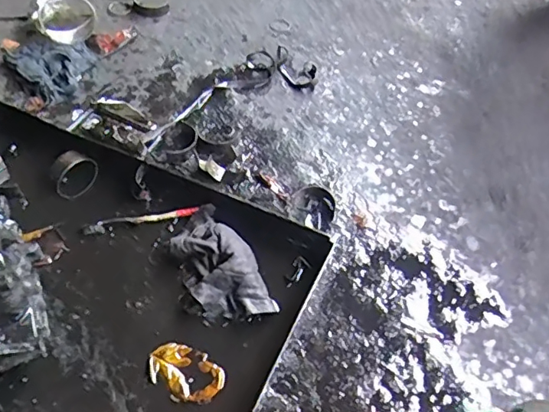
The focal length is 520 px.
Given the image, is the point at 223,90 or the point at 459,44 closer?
the point at 223,90

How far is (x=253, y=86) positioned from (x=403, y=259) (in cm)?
41.5

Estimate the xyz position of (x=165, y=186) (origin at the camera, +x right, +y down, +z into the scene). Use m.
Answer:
(-0.155, -0.028, 0.745)

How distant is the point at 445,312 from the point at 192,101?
541 mm

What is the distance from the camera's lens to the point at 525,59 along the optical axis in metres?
1.020

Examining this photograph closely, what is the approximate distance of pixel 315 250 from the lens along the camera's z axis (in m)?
0.698

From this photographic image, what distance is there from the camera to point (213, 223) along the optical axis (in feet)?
2.318

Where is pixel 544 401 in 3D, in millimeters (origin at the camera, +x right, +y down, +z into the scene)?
(323, 234, 616)

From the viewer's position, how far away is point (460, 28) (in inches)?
42.97

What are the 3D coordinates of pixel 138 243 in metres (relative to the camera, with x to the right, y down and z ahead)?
(-0.184, 0.050, 0.711)

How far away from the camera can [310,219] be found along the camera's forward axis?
29.92 inches

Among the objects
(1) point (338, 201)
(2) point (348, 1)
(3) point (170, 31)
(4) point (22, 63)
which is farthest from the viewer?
(2) point (348, 1)

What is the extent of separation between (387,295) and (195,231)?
0.273 m

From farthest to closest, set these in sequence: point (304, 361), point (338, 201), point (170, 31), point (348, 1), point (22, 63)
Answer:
point (348, 1), point (170, 31), point (22, 63), point (338, 201), point (304, 361)

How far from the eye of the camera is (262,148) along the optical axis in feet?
2.771

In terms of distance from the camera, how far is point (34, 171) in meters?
0.782

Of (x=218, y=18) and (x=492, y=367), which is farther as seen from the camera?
(x=218, y=18)

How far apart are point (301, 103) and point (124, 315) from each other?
479 mm

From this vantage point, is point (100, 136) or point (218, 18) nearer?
point (100, 136)

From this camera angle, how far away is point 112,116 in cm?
81.8

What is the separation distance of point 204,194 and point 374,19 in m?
0.614

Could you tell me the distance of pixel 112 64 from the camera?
3.094 feet

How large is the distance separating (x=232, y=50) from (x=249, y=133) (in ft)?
0.734
